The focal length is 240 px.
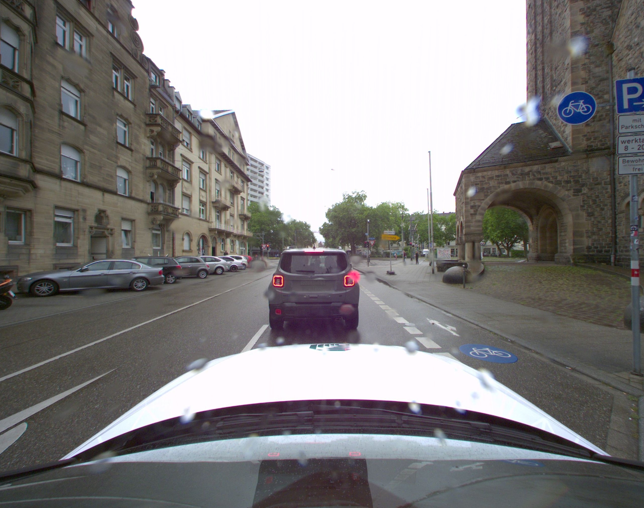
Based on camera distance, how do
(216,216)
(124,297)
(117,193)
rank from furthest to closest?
(216,216) → (117,193) → (124,297)

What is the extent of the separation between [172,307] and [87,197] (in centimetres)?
1331

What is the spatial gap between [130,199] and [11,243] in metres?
7.55

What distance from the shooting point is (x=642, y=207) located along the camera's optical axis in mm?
11367

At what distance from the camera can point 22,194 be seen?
37.4ft

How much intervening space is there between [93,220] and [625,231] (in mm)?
30022

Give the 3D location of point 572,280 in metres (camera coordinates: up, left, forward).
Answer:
(-1.04, -10.10, 9.67)

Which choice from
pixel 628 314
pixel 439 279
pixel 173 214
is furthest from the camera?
pixel 173 214

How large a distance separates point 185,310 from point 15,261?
11402mm

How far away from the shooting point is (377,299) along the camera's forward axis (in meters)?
8.23

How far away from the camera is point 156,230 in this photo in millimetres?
22230

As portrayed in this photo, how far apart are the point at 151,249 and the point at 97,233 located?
4.01m

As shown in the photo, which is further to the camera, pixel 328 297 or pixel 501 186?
pixel 501 186

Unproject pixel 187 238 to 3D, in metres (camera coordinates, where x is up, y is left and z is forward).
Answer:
(1.65, 14.36, 26.26)

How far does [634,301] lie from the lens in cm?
450

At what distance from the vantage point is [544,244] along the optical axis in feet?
59.1

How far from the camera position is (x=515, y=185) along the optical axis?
48.7 ft

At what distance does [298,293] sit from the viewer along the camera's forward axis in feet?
14.6

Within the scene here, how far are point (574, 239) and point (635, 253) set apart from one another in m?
2.38

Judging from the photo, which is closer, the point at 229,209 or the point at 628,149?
the point at 628,149

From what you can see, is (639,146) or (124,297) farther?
(124,297)

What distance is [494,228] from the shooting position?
57311 millimetres

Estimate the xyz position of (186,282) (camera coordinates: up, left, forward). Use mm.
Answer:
(-1673, 8031, 14633)
